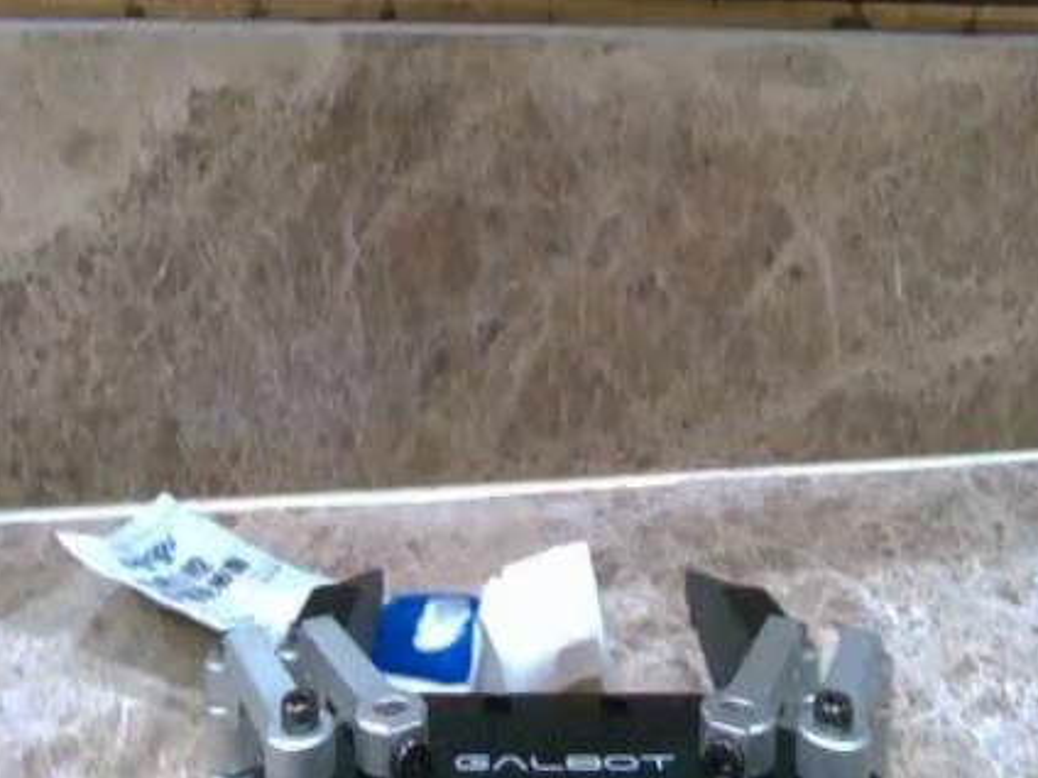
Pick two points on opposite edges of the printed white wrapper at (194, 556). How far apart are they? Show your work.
Actual size ≈ 2.8 cm
Edges: (169, 607), (212, 522)
Size in pixels = √((212 − 169)² + (607 − 522)²) = 95 px
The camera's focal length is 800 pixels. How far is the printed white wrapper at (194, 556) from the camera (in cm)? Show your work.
Depth = focal length × actual size ÷ size in pixels = 800 × 2.8 ÷ 95 = 23.6 cm
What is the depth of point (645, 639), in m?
0.233
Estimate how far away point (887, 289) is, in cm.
28.9
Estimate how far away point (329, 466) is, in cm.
27.9
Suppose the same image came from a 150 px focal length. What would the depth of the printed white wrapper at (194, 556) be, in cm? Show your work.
Depth = focal length × actual size ÷ size in pixels = 150 × 2.8 ÷ 95 = 4.4 cm
